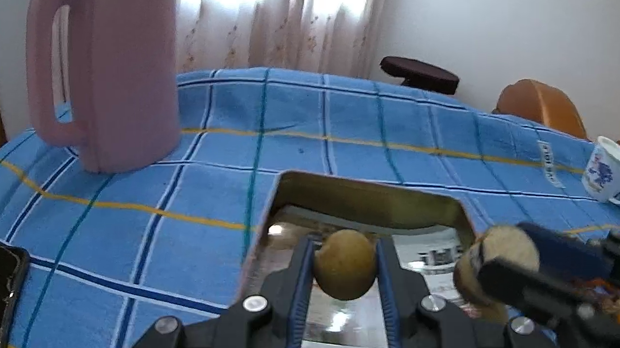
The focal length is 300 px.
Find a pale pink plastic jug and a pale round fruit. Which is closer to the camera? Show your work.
Pale pink plastic jug: pixel (124, 124), depth ≈ 22.9 cm
Pale round fruit: pixel (343, 266), depth ≈ 10.7 cm
Compare the depths: 10.7 < 22.9
Closer to the camera: pale round fruit
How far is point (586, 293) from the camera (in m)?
0.078
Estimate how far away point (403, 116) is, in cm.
40.1
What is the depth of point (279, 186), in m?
0.214
